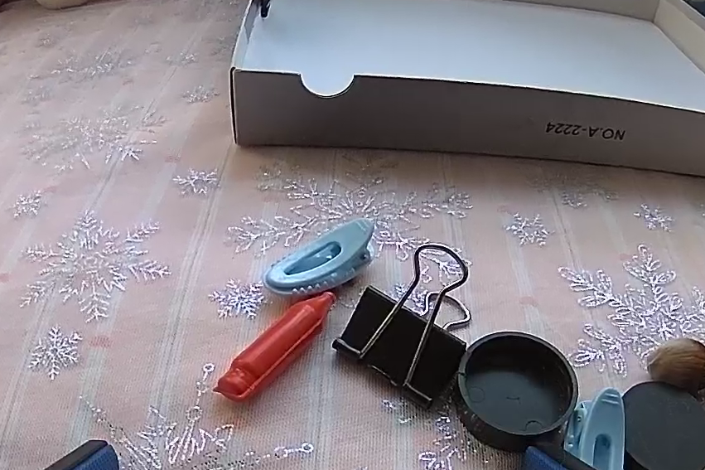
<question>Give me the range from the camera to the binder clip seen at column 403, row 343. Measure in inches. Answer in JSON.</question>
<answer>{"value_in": 6.7}</answer>
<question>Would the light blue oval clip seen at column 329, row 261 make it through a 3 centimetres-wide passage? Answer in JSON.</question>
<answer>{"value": true}</answer>
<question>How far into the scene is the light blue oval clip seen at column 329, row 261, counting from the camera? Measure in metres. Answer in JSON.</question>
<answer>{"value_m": 0.195}</answer>
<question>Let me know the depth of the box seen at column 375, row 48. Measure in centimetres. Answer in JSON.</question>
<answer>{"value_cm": 32.5}</answer>
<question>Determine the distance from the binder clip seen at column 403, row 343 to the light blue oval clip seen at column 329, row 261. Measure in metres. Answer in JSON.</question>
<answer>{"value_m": 0.040}</answer>
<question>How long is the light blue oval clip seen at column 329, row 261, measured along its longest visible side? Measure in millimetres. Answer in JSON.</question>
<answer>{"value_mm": 35}</answer>
